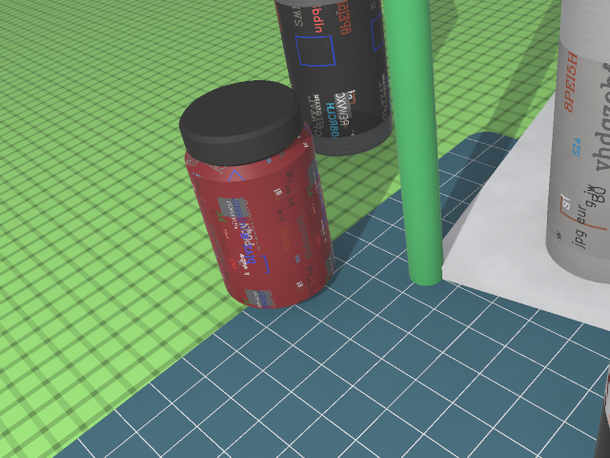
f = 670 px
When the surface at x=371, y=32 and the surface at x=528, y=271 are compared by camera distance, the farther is the surface at x=371, y=32.
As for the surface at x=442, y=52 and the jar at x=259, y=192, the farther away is the surface at x=442, y=52.
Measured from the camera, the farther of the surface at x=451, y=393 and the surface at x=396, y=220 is the surface at x=396, y=220.
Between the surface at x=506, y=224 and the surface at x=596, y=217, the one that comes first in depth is the surface at x=596, y=217.
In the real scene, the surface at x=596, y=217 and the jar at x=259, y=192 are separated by 14.8 cm, point to point.
